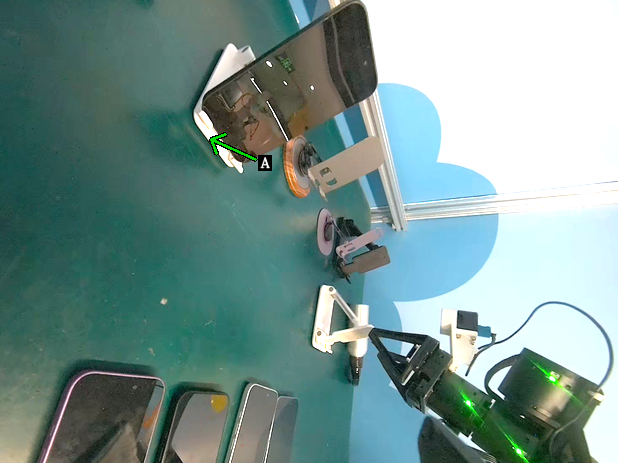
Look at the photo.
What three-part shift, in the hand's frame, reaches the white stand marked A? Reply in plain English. It's 6.1 cm to the left, 6.9 cm up and 24.1 cm forward.
